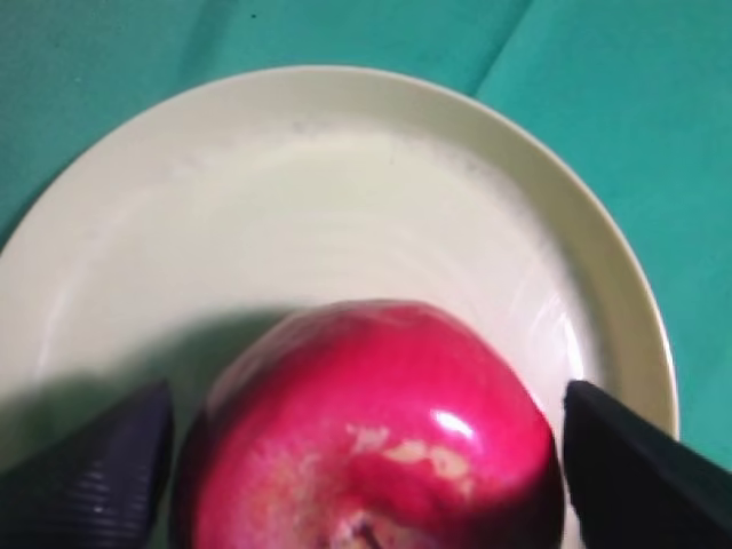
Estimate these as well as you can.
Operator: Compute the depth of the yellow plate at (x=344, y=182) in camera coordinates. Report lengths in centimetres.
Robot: 17.8
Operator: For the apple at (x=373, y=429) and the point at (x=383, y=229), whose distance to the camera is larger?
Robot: point at (x=383, y=229)
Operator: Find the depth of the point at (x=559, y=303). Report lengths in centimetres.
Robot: 17.5
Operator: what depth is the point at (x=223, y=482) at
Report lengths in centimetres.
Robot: 8.7
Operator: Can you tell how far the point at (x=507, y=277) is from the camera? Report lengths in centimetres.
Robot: 17.7
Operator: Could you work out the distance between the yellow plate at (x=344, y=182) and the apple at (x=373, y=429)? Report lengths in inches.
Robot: 4.1
